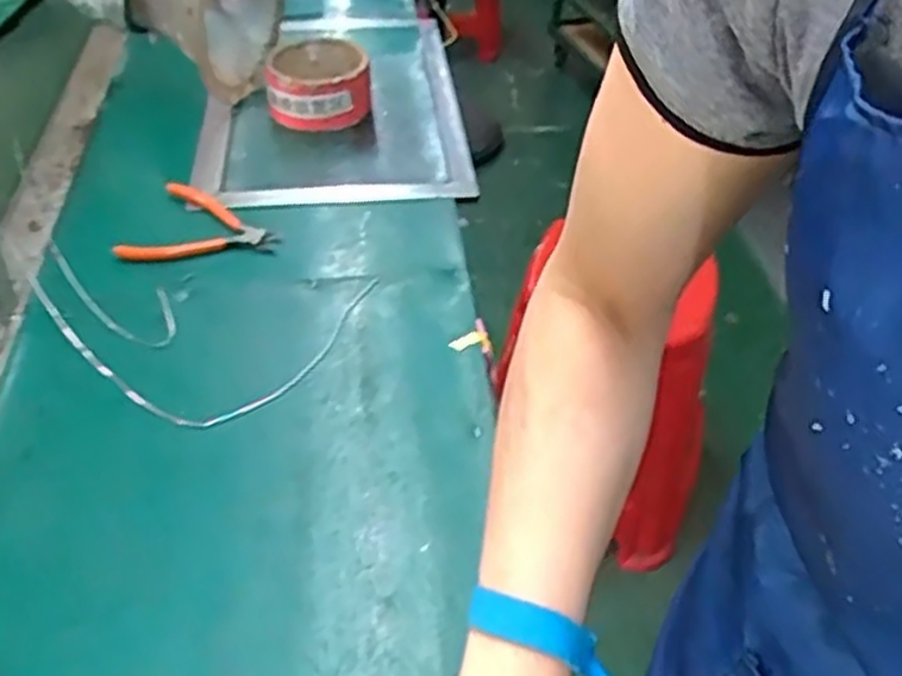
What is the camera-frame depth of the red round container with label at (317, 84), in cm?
102.5
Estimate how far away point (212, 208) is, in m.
0.83
